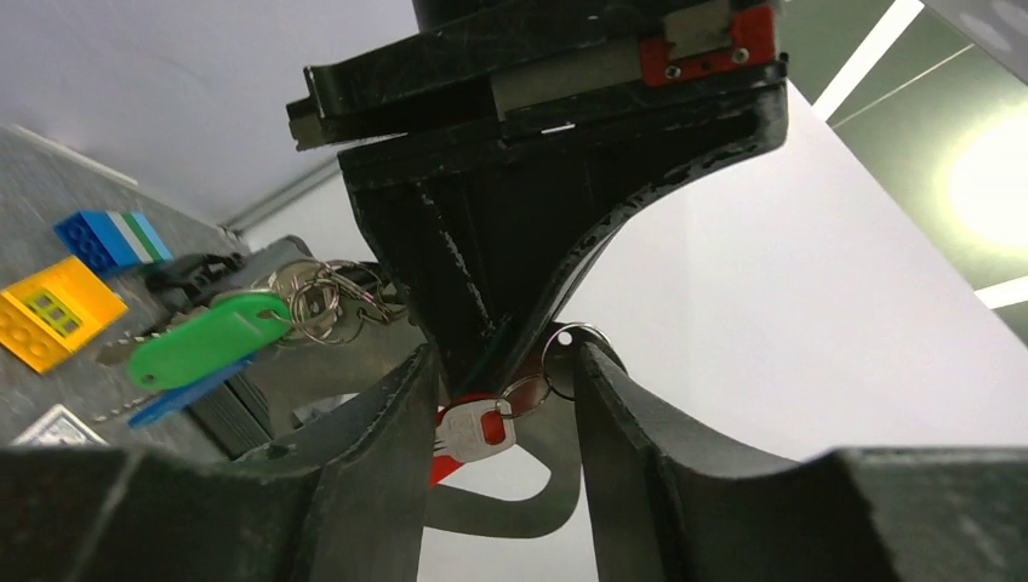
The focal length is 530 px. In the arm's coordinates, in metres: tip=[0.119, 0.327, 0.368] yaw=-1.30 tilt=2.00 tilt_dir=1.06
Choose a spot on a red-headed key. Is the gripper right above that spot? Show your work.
Red-headed key: at (473, 427)
Where the gripper would land: (505, 351)
Gap right in the image ~ 0.015 m (measured in the arm's xy plane; from this camera angle, the point appears left of the landing spot)
Gap up in the image ~ 0.007 m (measured in the arm's xy plane; from this camera angle, the point appears below the landing spot)
Image right, in the arm's axes = (cos(yaw), sin(yaw)) = (cos(-1.30), sin(-1.30)) = (0.267, -0.964)
Image up, in the arm's axes = (-sin(yaw), cos(yaw)) = (0.964, 0.267)
Move = gap right * image right + gap up * image up = 0.015 * (0.267, -0.964) + 0.007 * (0.964, 0.267) = (0.011, -0.013) m
Goal = tip + move = (0.119, 0.327) + (0.011, -0.013) = (0.130, 0.314) m
Distance to move = sqrt(0.011**2 + (-0.013)**2) = 0.017 m
Lined up (within 0.02 m)? 0.017 < 0.02, so yes
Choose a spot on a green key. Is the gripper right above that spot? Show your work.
Green key: at (236, 327)
Where the gripper would land: (505, 351)
Gap right in the image ~ -0.048 m
Gap up in the image ~ 0.005 m
Image right, in the arm's axes = (cos(yaw), sin(yaw)) = (cos(-1.30), sin(-1.30)) = (0.267, -0.964)
Image up, in the arm's axes = (-sin(yaw), cos(yaw)) = (0.964, 0.267)
Move = gap right * image right + gap up * image up = -0.048 * (0.267, -0.964) + 0.005 * (0.964, 0.267) = (-0.008, 0.048) m
Goal = tip + move = (0.119, 0.327) + (-0.008, 0.048) = (0.111, 0.375) m
Distance to move = sqrt((-0.008)**2 + 0.048**2) = 0.049 m
Lined up (within 0.02 m)? 0.049 >= 0.02, so no
